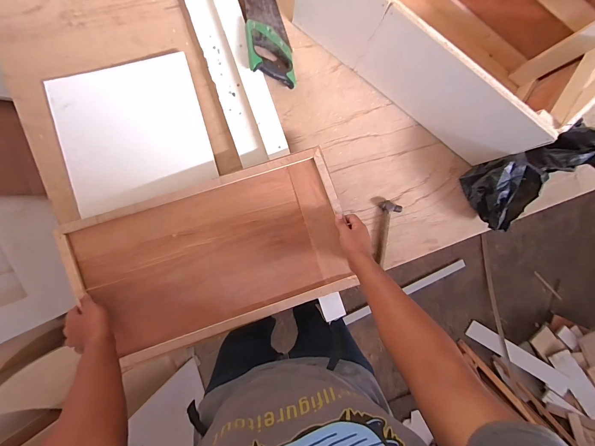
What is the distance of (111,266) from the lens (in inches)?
24.85

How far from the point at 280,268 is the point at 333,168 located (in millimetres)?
288

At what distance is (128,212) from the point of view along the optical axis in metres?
0.65

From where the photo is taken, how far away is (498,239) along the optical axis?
4.889 ft

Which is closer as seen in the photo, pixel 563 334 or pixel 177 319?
pixel 177 319

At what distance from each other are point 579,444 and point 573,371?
0.28m

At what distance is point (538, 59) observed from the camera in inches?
28.00

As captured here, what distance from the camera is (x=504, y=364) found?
55.23 inches

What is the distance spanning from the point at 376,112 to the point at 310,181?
26.5cm

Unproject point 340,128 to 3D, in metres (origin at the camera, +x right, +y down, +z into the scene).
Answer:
(0.111, -0.243, 0.748)

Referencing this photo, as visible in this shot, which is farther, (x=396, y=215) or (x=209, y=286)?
(x=396, y=215)

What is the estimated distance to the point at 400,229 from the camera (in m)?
0.76

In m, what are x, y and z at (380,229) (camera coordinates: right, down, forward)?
(0.213, 0.017, 0.745)

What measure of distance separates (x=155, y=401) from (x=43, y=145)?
3.231 feet

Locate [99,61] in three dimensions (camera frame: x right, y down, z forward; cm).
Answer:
(-45.9, -37.4, 67.5)

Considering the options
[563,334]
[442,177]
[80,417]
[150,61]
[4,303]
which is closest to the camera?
[80,417]

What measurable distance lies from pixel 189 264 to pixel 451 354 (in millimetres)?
524

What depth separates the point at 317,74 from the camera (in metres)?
0.74

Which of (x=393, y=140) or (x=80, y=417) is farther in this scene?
(x=393, y=140)

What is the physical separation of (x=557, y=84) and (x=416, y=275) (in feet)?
3.33

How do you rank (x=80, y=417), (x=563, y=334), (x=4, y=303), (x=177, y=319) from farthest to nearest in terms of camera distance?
(x=563, y=334) → (x=4, y=303) → (x=177, y=319) → (x=80, y=417)

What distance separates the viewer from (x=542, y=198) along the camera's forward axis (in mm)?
767

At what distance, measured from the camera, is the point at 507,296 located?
1496mm
